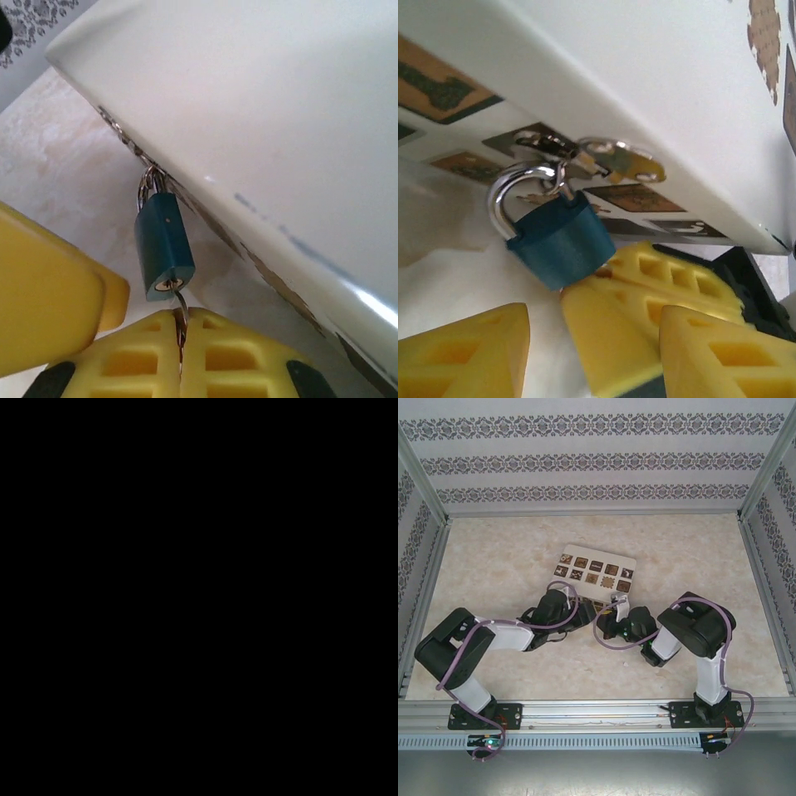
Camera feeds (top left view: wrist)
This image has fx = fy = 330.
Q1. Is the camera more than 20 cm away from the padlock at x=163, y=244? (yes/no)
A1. No

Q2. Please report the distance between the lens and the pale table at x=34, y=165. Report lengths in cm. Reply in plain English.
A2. The estimated depth of the pale table at x=34, y=165 from the camera is 30.0 cm.

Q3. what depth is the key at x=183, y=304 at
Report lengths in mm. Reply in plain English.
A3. The key at x=183, y=304 appears at a camera distance of 88 mm.

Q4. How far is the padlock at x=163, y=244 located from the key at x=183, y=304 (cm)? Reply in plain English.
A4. From the padlock at x=163, y=244 to the key at x=183, y=304 it is 1.7 cm.

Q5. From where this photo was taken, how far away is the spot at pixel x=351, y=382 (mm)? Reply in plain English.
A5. The depth of the spot at pixel x=351, y=382 is 93 mm.

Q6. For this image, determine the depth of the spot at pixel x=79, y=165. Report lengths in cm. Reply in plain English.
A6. From the viewpoint of this photo, the spot at pixel x=79, y=165 is 25.5 cm away.

